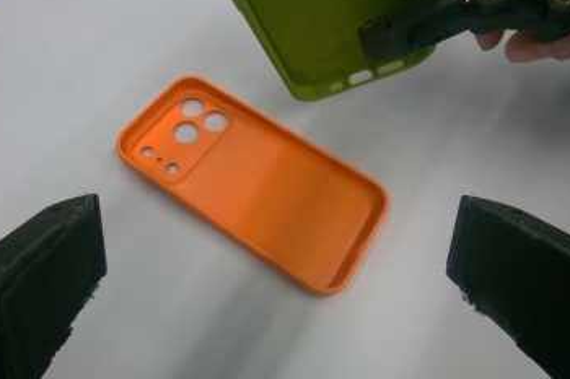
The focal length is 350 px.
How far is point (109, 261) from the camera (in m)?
0.192
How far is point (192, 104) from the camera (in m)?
0.239
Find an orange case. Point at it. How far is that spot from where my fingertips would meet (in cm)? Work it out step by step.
Where the fingertips would meet: at (274, 207), depth ≈ 11.4 cm
Orange case: at (253, 184), depth ≈ 21.2 cm
Forward = object depth - fingertip depth = 21.2 - 11.4 = 9.8 cm
Right of the fingertips ≈ -0.4 cm
Down from the fingertips ≈ -0.7 cm
Total distance = sqrt(forward^2 + right^2 + down^2) = sqrt(9.8^2 + (-0.4)^2 + (-0.7)^2) = 9.8 cm
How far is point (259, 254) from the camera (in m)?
0.190
